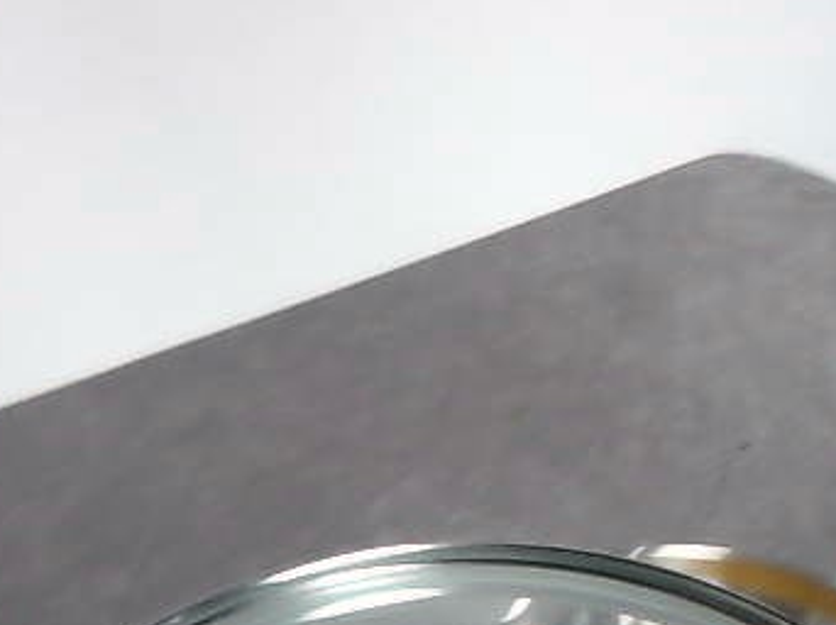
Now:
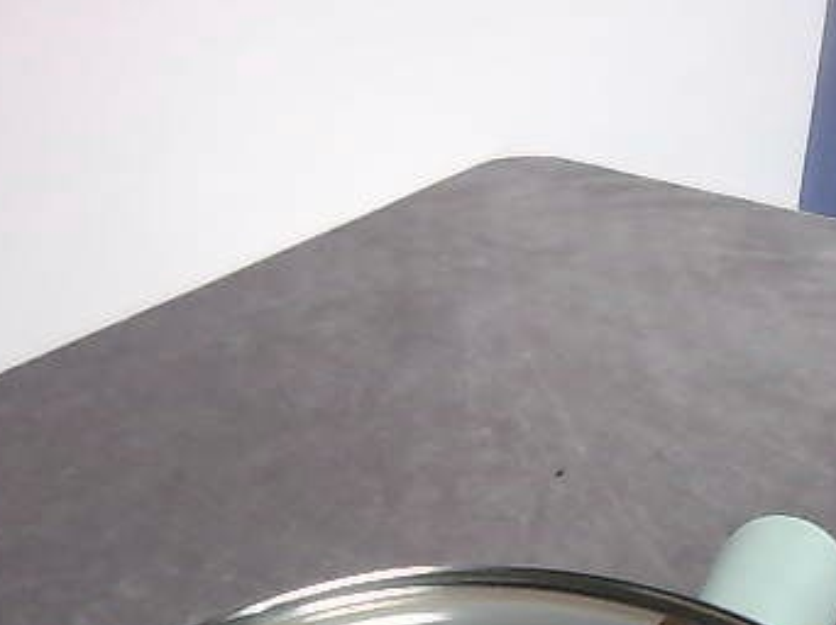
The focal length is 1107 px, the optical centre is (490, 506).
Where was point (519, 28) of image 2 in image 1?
[763, 41]
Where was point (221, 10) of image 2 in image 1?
[524, 21]
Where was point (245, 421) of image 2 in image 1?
[498, 365]
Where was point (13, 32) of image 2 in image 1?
[371, 35]
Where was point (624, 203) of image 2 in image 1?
[830, 213]
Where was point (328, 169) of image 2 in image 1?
[581, 154]
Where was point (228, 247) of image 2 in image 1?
[491, 213]
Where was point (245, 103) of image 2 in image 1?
[527, 97]
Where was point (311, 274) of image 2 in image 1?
[554, 244]
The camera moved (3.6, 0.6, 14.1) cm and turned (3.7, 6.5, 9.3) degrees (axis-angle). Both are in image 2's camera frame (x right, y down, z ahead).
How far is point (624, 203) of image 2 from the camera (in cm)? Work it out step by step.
Match in image 1: (830, 213)
Lens distortion: small
With the camera's turn undone = (830, 213) rotated by (-3.7, -6.5, -9.3) degrees = (649, 256)
Parallax in y = 256 - 203 = 53 px
Pixels from centre = 256 - 506 = -250 px
Depth = (focal length * move down - pixels from centre * move ahead) / parallax = (1107 * 0.6 - (-250) * 14.1) / 53 = (664.2 - (-3525)) / 53 = 4189.2 / 53 = 79.0 cm
